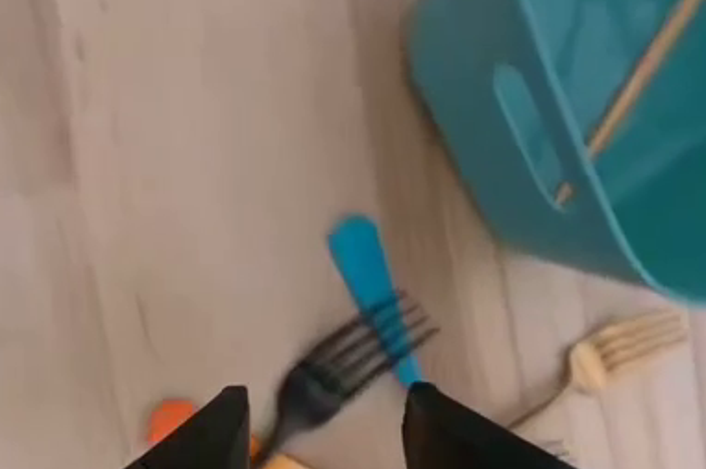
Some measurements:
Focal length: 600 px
**If the gold fork at (636, 338) slid a bit rightward in the camera's view, would the room between it and the gripper become larger or smaller?**
larger

**After a horizontal flip of the picture, which one should I tell a viewer is the leftmost, the gold fork at (636, 338) or the dark fork at (368, 346)?**
the gold fork

